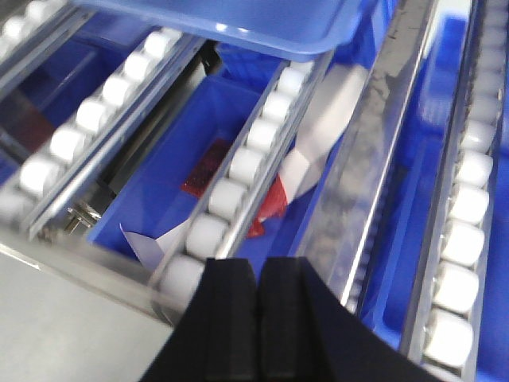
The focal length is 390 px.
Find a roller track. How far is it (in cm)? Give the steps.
Pixel: (239, 167)
Endpoints: (219, 167), (264, 194)
Size in pixels = sqrt((264 - 219)^2 + (194 - 167)^2) = 52 px
Actual size: about 4.5 cm
Distance from the camera = focal length * actual size / size in pixels = 390 * 4.5 / 52 = 33.8 cm
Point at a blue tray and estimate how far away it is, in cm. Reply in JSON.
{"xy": [239, 19], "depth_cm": 36.2}
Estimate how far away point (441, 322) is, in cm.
25.4
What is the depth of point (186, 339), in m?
0.08
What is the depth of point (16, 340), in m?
1.05
